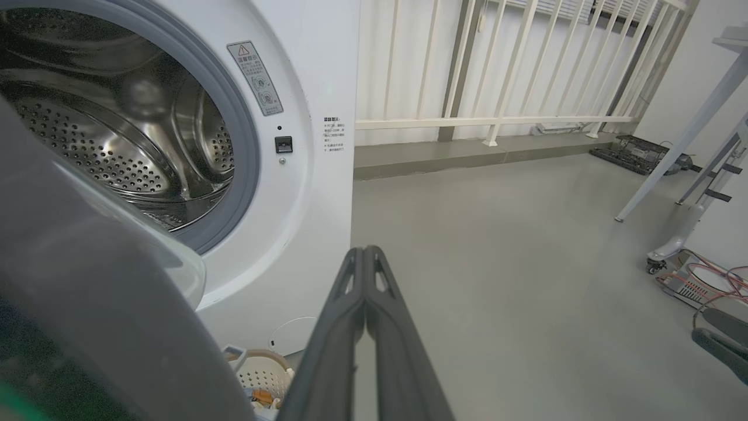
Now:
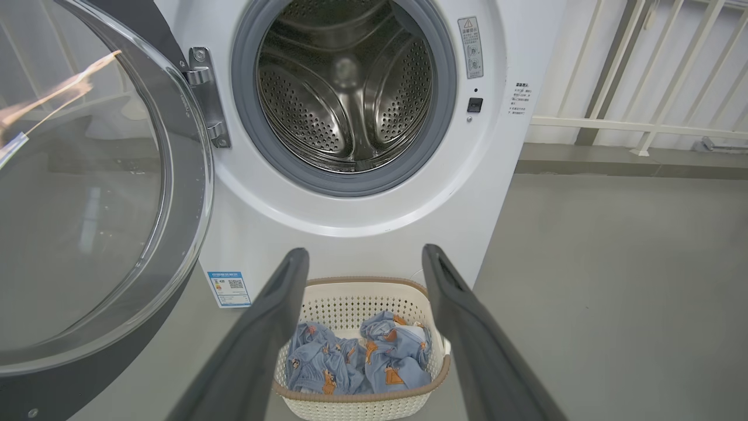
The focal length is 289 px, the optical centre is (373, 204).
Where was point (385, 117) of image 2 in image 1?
[216, 144]
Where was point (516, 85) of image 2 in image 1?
[325, 120]
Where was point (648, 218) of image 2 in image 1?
[500, 204]
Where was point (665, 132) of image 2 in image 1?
[507, 123]
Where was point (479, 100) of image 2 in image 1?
[288, 139]
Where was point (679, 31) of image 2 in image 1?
[506, 34]
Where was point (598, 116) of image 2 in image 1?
[451, 114]
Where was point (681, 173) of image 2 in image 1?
[522, 156]
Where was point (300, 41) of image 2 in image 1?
[66, 62]
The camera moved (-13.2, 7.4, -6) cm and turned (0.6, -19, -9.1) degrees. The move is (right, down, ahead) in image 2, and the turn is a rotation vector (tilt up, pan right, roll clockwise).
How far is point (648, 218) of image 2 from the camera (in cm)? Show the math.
Match in image 1: (500, 204)
Lens distortion: too large to triangulate
Depth ≈ 101.8 cm
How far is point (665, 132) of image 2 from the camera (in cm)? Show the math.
Match in image 1: (507, 123)
Lens distortion: too large to triangulate
Depth ≈ 136.0 cm
